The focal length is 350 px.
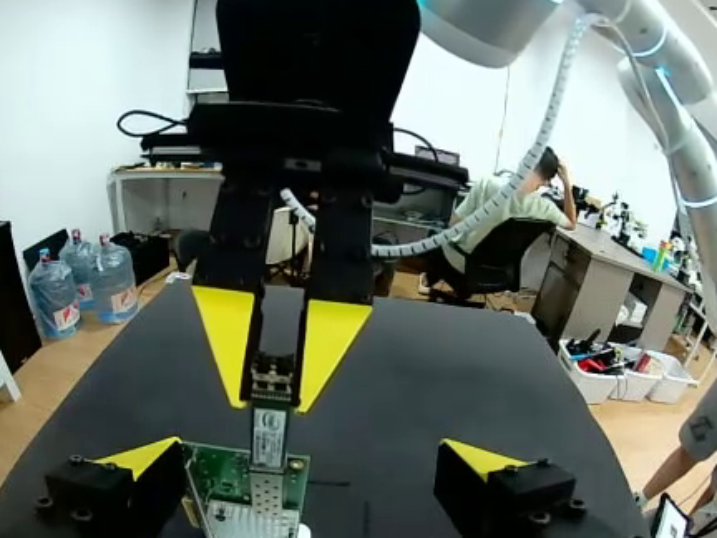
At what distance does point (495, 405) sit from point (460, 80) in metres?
2.942

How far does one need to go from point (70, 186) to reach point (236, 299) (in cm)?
254.4

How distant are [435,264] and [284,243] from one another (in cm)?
83.0

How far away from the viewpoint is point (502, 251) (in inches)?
65.74

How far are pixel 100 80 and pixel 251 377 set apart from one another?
9.204ft

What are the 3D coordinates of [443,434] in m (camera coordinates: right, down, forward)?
(0.098, 0.175, 0.342)

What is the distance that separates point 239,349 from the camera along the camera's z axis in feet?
0.335

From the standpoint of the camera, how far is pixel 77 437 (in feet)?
0.768

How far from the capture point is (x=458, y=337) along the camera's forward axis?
0.530m

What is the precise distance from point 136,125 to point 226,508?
3095 mm

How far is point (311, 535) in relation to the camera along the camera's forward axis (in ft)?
0.703

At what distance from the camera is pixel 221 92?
2824 mm

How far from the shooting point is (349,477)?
276mm

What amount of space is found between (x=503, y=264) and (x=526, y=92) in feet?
6.159

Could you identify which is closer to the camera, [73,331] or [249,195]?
[249,195]

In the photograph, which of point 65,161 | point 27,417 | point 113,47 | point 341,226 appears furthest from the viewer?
point 113,47

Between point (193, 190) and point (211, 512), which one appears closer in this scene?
point (211, 512)

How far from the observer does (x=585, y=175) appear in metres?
2.641

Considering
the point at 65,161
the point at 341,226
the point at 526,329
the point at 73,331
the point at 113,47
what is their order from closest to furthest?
1. the point at 341,226
2. the point at 526,329
3. the point at 73,331
4. the point at 65,161
5. the point at 113,47

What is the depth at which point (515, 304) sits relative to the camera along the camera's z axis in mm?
2463

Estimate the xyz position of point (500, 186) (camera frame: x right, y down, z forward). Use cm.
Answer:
(64.7, -38.3, 146.9)

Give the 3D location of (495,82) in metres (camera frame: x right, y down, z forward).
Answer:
(1.233, -1.649, 2.581)

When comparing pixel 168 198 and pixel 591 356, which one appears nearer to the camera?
pixel 591 356
